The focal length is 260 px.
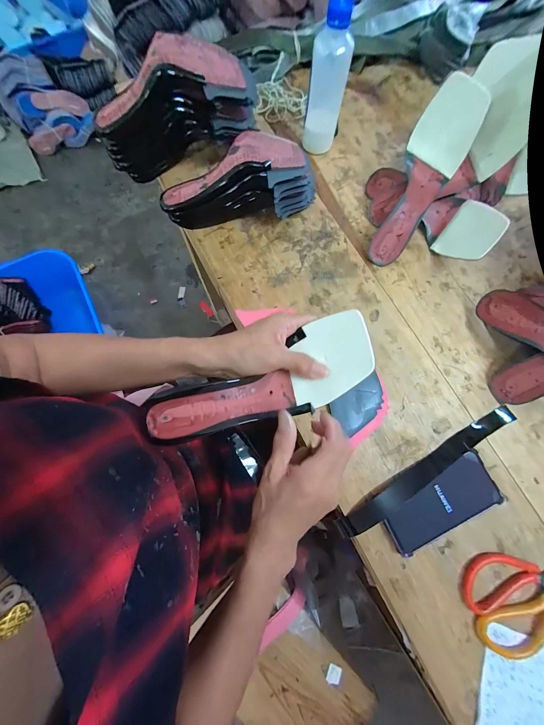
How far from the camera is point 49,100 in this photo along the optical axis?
1.174 m

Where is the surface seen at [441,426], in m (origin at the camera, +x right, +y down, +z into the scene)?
(0.254, 0.095, 0.388)

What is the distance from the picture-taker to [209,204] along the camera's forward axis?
404 millimetres

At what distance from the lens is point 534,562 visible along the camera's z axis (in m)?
0.351

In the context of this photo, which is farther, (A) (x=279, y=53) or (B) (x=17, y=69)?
(B) (x=17, y=69)

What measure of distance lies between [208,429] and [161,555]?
0.104 meters

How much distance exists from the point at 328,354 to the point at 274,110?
0.550 meters

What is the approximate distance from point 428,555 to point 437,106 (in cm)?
62.5

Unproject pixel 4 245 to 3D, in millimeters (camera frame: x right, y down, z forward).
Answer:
(-1273, -555, 1237)

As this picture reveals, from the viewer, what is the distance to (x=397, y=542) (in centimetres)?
34.4

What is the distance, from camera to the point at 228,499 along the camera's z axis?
43.8 cm

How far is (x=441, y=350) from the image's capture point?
41.6 centimetres

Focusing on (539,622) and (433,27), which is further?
(433,27)

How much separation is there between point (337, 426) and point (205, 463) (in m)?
0.254

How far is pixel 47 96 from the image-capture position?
1.163 m

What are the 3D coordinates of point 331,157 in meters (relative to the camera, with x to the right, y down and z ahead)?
(0.115, -0.395, 0.500)

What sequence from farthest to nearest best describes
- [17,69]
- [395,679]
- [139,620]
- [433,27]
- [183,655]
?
[17,69], [395,679], [433,27], [183,655], [139,620]

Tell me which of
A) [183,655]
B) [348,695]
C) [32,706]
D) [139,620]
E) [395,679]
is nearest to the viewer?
[32,706]

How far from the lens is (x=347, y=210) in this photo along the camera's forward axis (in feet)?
1.557

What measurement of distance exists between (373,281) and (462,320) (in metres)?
0.158

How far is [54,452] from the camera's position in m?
0.173

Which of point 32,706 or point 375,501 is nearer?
point 32,706

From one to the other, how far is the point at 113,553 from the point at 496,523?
46.7 cm
